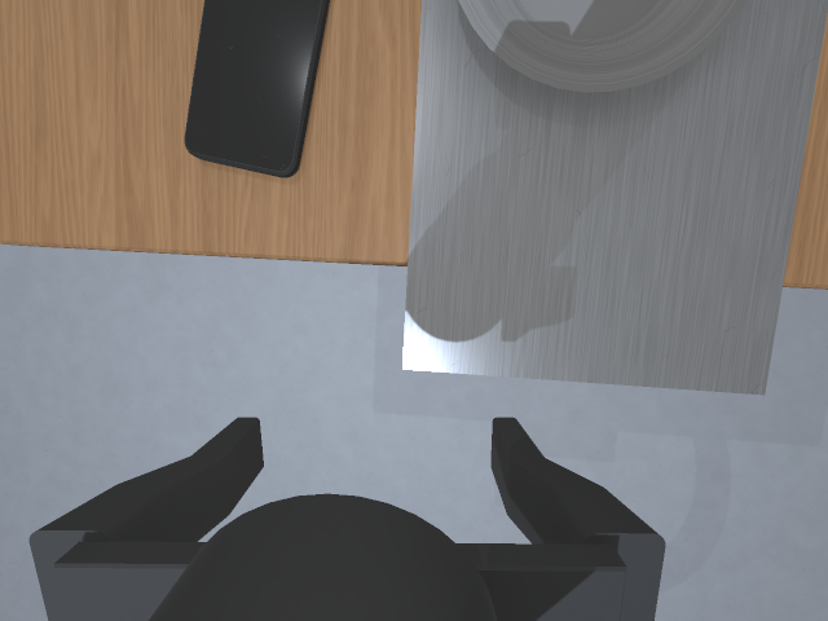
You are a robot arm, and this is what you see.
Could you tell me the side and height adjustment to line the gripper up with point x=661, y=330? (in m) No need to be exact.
Just 0.16 m to the right and 0.02 m up.
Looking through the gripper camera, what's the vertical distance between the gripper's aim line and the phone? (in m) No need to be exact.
Go 0.16 m up.
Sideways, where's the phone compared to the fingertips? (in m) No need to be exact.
It comes to 0.08 m to the left.
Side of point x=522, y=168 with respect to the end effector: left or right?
For point x=522, y=168, it's right.
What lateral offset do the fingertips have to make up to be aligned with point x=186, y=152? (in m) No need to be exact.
My estimate is 0.13 m to the left.
